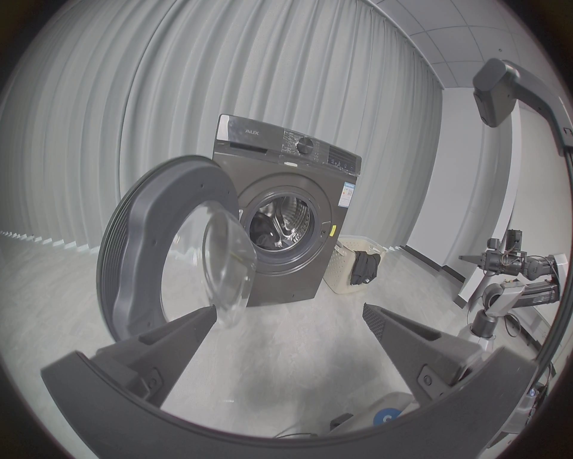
Order the machine at pixel (286, 203) and the point at (263, 259) by distance to the camera: which is closest?
Answer: Out of the machine at pixel (286, 203) and the point at (263, 259), closest to the camera is the point at (263, 259).
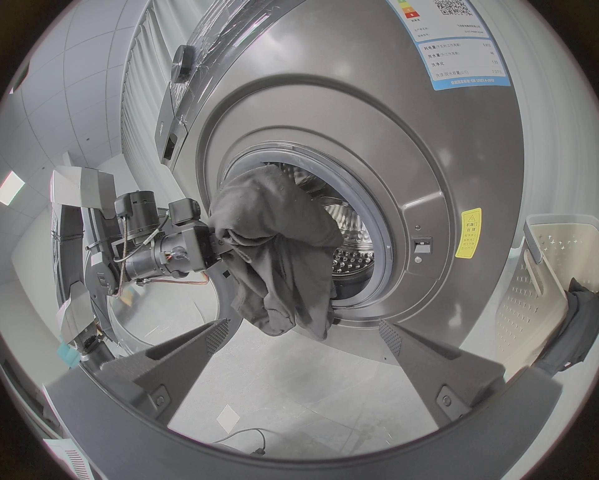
Order the point at (154, 243) and the point at (369, 376) by distance to the camera: which is closest?
Answer: Out of the point at (154, 243) and the point at (369, 376), closest to the camera is the point at (154, 243).
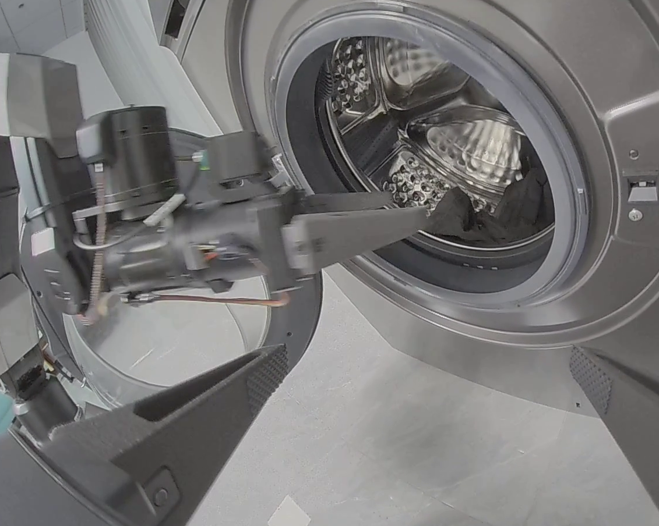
Order the point at (532, 358) and the point at (384, 388) by distance to the camera: which is closest?
Answer: Out of the point at (532, 358) and the point at (384, 388), closest to the camera is the point at (532, 358).
